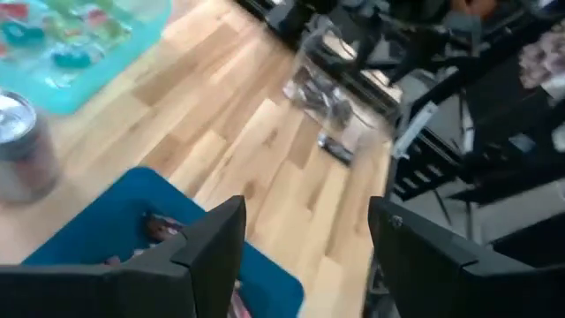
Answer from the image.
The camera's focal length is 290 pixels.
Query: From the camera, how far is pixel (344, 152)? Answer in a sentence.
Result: The range from the camera to pixel (344, 152) is 59.8 centimetres.
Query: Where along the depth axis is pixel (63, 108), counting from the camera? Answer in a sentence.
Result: Looking through the camera, pixel (63, 108) is about 35.8 centimetres away.
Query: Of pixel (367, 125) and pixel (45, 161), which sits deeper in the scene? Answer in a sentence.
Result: Given pixel (367, 125) and pixel (45, 161), the farther one from the lens is pixel (367, 125).
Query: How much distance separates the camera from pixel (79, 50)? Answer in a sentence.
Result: Measured from the camera, pixel (79, 50) is 40.9 centimetres away.
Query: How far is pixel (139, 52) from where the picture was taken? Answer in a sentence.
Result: From the viewpoint of this photo, pixel (139, 52) is 46.2 centimetres away.
